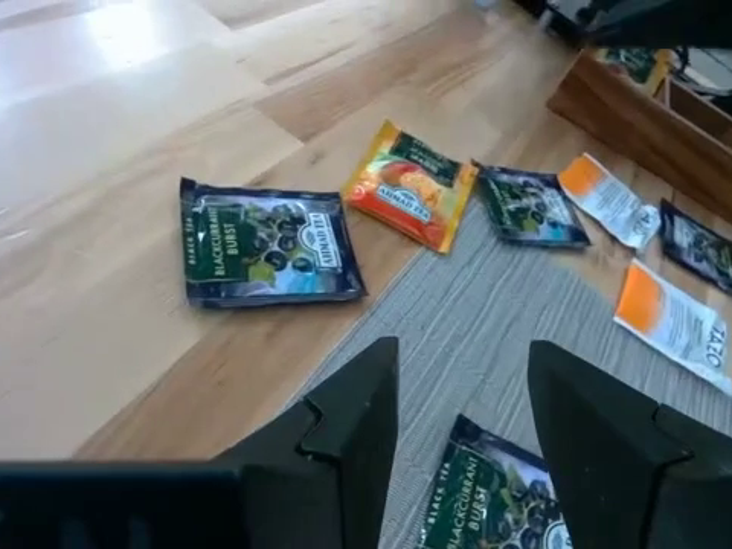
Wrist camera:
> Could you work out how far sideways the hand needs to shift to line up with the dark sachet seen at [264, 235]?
8.4 cm to the left, more or less.
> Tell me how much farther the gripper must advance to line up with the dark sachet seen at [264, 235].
11.7 cm ahead.
